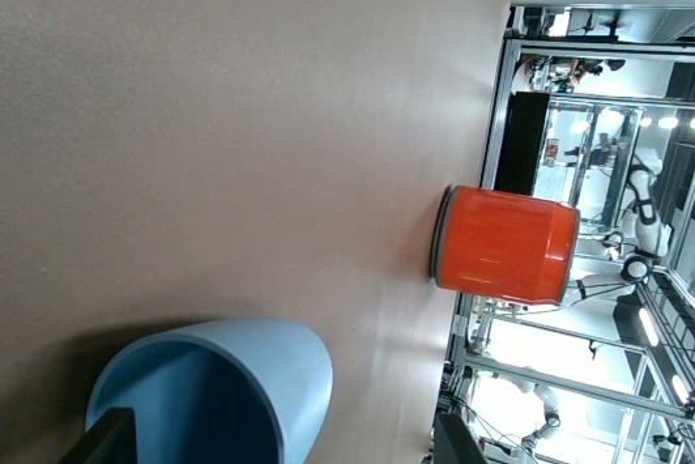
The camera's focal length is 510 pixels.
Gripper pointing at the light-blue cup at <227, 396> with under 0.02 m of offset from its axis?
no
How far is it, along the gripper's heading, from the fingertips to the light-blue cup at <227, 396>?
2.7 in
